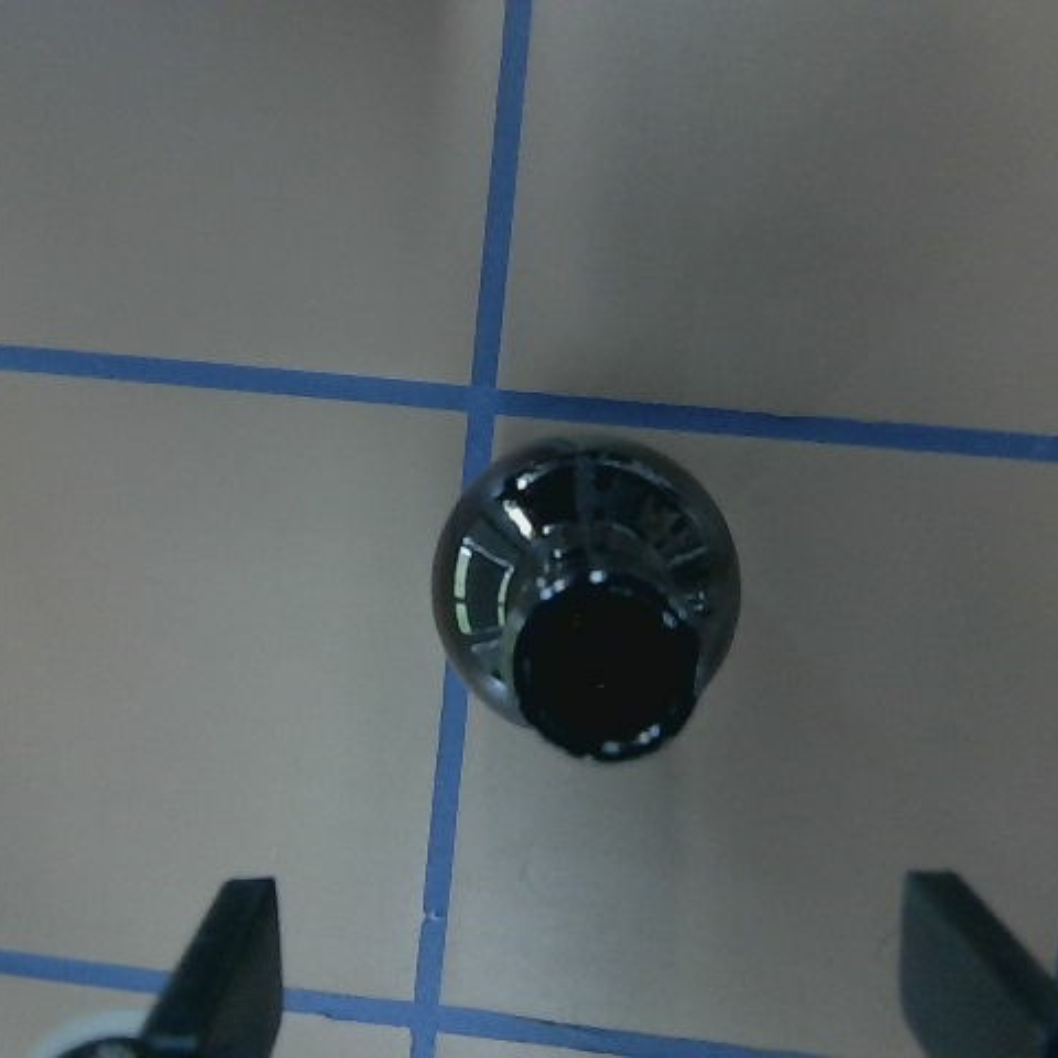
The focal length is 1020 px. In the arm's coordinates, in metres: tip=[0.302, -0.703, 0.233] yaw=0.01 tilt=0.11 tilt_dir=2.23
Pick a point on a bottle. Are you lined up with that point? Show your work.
Bottle: at (627, 622)
Going straight down, the gripper lands at: (575, 670)
Error right in the image ≈ 0.006 m
Error up in the image ≈ 0.046 m
Image right, in the arm's axes = (cos(yaw), sin(yaw)) = (cos(0.01), sin(0.01)) = (1.000, 0.010)
Image up, in the arm's axes = (-sin(yaw), cos(yaw)) = (-0.010, 1.000)
Move = error right * image right + error up * image up = 0.006 * (1.000, 0.010) + 0.046 * (-0.010, 1.000) = (0.006, 0.046) m
Target = tip + move = (0.302, -0.703) + (0.006, 0.046) = (0.308, -0.657) m
Distance to move = sqrt(0.006^2 + 0.046^2) = 0.046 m
Lined up (within 0.02 m)? 0.046 >= 0.02, so no
